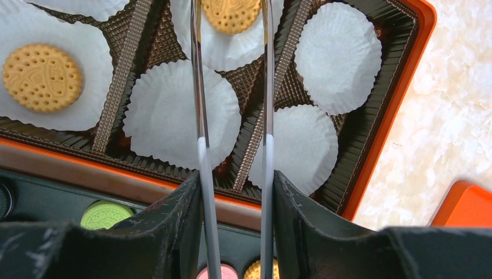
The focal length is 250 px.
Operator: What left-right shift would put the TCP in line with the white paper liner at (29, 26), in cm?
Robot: left 15.0
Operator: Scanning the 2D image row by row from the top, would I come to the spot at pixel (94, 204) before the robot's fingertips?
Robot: no
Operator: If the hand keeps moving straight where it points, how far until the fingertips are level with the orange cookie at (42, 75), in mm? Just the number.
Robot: 73
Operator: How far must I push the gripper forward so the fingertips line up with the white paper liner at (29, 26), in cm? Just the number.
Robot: 9.7
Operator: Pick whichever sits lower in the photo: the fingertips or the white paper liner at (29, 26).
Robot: the fingertips
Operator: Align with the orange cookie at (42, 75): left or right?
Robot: left
